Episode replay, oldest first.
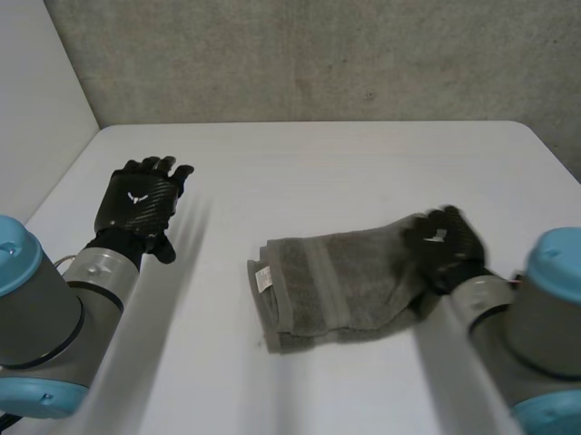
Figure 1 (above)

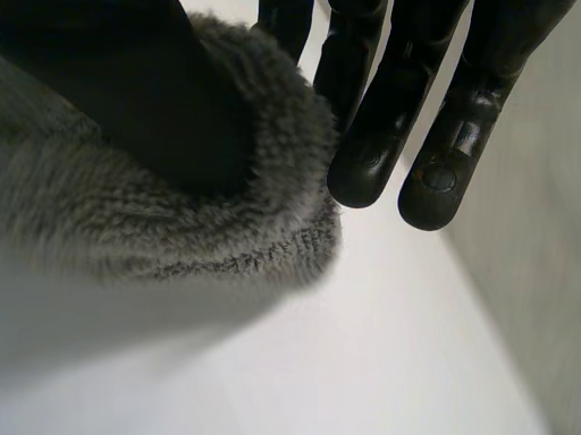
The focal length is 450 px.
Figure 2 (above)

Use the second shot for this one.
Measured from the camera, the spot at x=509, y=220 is 24.9 inches away.
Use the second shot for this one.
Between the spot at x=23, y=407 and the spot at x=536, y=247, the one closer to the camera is the spot at x=23, y=407.
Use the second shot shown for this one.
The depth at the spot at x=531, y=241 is 24.5 inches.
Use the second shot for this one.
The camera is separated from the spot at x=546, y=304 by 24.7 inches.
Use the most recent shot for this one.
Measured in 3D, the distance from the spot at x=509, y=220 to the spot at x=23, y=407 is 23.8 inches.
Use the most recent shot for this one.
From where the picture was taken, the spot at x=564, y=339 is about 24.6 inches away.
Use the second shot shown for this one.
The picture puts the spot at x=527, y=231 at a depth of 24.5 inches.
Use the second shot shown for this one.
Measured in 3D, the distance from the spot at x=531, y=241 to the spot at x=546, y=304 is 3.6 inches.
